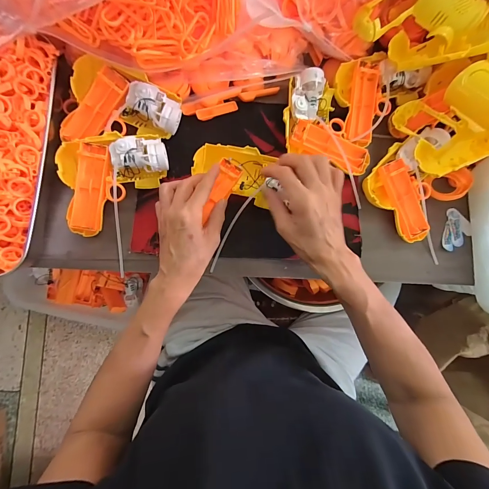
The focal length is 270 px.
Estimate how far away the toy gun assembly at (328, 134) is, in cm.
38.4
